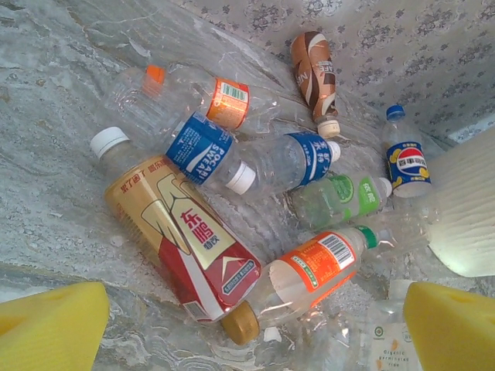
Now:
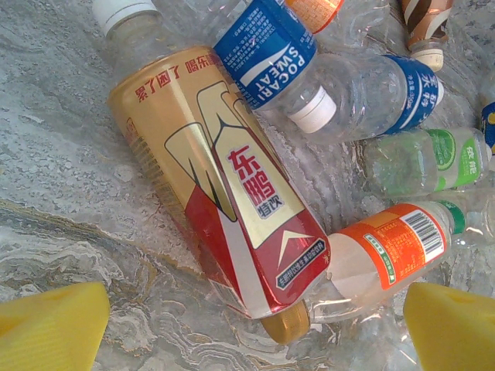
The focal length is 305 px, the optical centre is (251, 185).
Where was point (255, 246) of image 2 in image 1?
[205, 268]
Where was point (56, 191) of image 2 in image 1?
[73, 259]
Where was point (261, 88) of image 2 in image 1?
[200, 171]
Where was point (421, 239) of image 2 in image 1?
[334, 253]
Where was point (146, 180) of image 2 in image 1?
[132, 243]
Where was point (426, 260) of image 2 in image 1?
[341, 267]
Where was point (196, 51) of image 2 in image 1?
[154, 159]
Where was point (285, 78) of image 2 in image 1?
[213, 163]
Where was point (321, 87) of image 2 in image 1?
[242, 163]
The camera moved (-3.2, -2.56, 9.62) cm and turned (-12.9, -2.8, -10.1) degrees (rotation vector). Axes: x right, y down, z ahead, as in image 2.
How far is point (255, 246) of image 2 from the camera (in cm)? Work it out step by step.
Match in image 1: (205, 268)
Lens distortion: small
Corrected for the turn = (205, 268) rotated by (12.9, 2.8, 10.1) degrees = (214, 190)
Disparity in y = 190 - 246 = -56 px
Pixels from centre = 190 - 185 = 5 px
Depth = (focal length * move down - pixels from centre * move ahead) / disparity = (305 * (-2.56) - 5 * 9.62) / (-56) = (-780.8 - 48.1) / (-56) = -828.9 / (-56) = 14.8 cm
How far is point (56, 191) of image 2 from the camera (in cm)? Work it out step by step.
Match in image 1: (73, 259)
Lens distortion: small
Corrected for the turn = (73, 259) rotated by (12.9, 2.8, 10.1) degrees = (91, 159)
Disparity in x = 91 - 56 = 35 px
Pixels from centre = 91 - 251 = -160 px
Depth = (focal length * move right - pixels from centre * move ahead) / disparity = (305 * (-3.2) - (-160) * 9.62) / 35 = (-976 - (-1539.2)) / 35 = 563.2 / 35 = 16.1 cm
